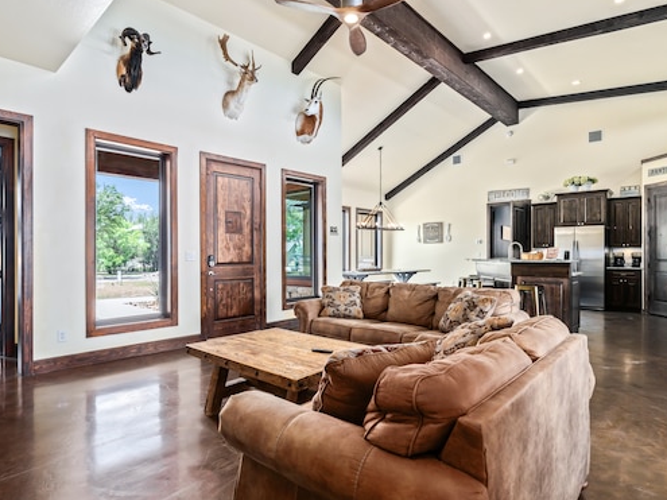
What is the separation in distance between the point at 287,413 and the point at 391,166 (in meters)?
9.23

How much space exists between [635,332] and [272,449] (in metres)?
6.76

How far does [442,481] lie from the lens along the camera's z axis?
3.49 feet

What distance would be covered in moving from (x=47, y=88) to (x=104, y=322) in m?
2.43

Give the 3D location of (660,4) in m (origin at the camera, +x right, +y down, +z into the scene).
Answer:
(3.90, -2.93, 5.15)

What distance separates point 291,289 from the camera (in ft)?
22.7

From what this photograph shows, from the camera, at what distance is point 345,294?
4756mm

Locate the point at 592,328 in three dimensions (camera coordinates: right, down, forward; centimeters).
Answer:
(399, 121, 662)

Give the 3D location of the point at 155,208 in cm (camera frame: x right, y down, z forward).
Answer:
(-220, -52, 510)

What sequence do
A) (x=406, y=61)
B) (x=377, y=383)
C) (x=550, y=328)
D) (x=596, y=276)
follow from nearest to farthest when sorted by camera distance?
1. (x=377, y=383)
2. (x=550, y=328)
3. (x=406, y=61)
4. (x=596, y=276)

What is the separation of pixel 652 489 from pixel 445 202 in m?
9.12

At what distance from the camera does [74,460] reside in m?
2.29

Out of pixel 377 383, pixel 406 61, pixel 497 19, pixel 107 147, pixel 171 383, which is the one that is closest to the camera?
pixel 377 383

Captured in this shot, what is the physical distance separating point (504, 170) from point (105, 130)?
8.48 metres

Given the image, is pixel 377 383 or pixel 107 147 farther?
pixel 107 147

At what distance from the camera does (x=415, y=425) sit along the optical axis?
3.81 feet

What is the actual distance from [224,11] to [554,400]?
17.7 feet

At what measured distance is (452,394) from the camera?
115cm

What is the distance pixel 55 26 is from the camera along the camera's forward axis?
327 centimetres

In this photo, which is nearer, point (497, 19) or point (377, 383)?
point (377, 383)

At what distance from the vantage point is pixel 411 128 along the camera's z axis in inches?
351

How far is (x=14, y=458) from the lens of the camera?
2.29m

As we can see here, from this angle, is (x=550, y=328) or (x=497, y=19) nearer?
(x=550, y=328)
